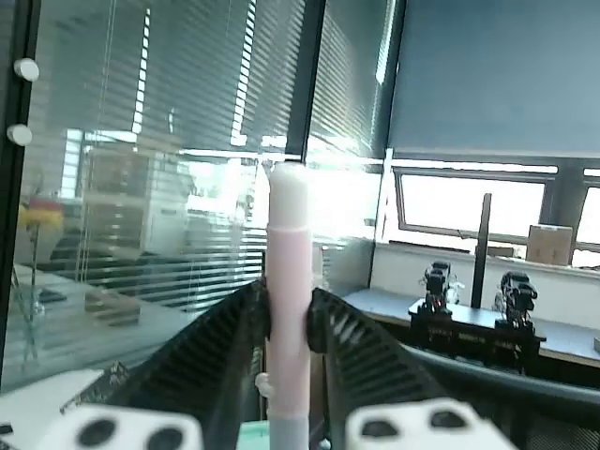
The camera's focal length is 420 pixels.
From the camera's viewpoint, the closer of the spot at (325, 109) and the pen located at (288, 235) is the pen located at (288, 235).
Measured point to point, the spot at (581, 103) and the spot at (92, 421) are 2044mm apart.
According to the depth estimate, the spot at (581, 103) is 1695mm from the camera.
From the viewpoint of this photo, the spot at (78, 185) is 772mm away.
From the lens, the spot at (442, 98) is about 1954mm away.
